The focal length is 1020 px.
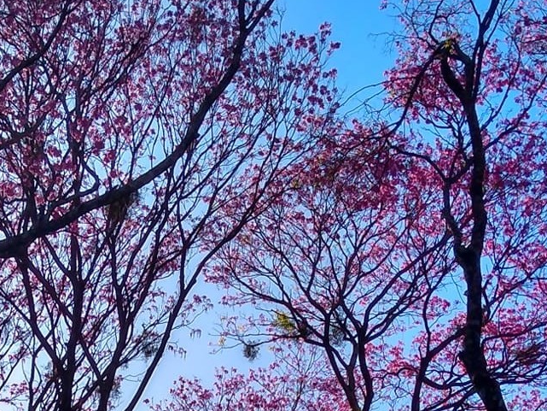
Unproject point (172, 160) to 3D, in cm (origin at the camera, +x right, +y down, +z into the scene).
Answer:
(-95, -42, 954)

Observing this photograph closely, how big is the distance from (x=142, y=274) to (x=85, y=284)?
2.03ft

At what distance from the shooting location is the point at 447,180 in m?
10.2

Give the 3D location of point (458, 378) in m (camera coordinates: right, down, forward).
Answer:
(2.21, 2.09, 12.60)

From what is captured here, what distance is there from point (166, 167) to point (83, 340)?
237 centimetres

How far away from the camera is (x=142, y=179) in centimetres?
891

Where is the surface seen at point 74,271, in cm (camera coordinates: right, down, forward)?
(-205, 68, 1043)

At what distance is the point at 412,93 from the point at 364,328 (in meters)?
3.58

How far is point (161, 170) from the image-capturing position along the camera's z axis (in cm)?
933

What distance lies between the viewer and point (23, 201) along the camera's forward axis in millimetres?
10625

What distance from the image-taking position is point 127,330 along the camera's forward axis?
10391 mm

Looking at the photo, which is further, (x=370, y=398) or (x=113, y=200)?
(x=370, y=398)

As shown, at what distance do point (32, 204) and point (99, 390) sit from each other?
2016 millimetres

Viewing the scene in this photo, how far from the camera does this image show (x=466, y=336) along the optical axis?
8.30m

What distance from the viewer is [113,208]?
9.87m

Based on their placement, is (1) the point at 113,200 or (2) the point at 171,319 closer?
(1) the point at 113,200

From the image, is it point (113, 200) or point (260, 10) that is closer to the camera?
point (113, 200)

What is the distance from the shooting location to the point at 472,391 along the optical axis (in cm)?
1240

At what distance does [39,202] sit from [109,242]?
0.85 metres

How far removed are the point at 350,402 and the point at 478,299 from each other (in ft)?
13.3

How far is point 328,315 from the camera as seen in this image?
1266cm
